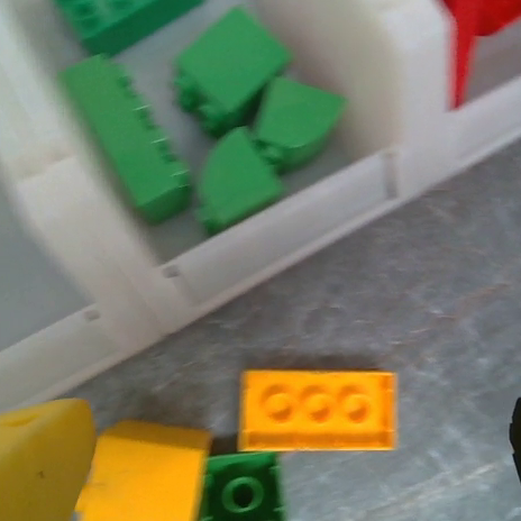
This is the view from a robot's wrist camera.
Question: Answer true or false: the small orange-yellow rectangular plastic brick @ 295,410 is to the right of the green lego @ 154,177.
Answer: true

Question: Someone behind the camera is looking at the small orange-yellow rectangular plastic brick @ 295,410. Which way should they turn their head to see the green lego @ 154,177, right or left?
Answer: left

